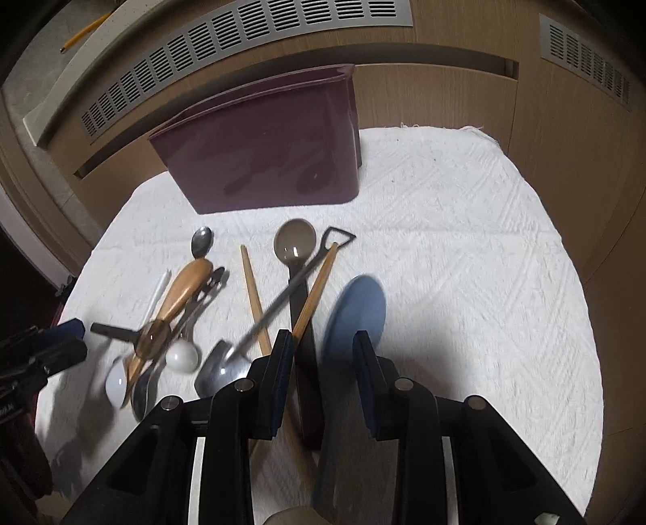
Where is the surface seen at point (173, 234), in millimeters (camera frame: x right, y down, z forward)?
(-161, -43, 234)

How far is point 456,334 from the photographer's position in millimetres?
121

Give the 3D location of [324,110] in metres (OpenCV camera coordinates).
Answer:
(0.001, -0.107, 0.137)

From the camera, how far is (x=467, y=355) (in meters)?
0.113

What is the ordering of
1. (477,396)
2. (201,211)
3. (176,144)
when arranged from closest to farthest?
(477,396) → (176,144) → (201,211)

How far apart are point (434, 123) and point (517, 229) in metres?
0.210

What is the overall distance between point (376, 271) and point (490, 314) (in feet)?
0.256

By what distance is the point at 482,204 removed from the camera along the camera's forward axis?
0.562ft

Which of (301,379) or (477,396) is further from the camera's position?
(301,379)

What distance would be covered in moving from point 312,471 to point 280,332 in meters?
0.074

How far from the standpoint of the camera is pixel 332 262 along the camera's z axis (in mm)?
167

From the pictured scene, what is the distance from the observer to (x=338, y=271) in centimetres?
16.2

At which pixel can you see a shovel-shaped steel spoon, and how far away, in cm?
(226, 368), 12.9 cm

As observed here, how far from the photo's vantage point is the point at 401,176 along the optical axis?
211 millimetres

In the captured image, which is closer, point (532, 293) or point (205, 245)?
point (532, 293)

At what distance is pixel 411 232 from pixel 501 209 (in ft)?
0.295

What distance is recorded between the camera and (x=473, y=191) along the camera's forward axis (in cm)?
18.2

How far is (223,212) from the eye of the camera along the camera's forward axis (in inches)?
9.21
